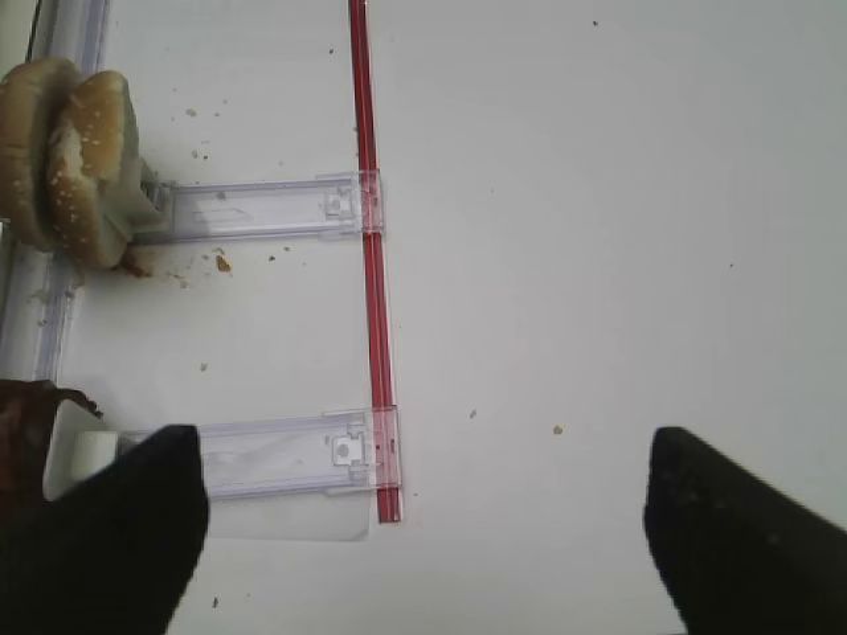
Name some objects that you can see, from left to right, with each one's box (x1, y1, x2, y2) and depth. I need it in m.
1. sesame seed bun: [0, 58, 81, 251], 0.273 m
2. brown burger patty: [0, 380, 101, 524], 0.255 m
3. white plastic divider: [44, 401, 400, 500], 0.313 m
4. sesame seed bun: [46, 71, 161, 269], 0.281 m
5. red strip: [349, 0, 401, 523], 0.305 m

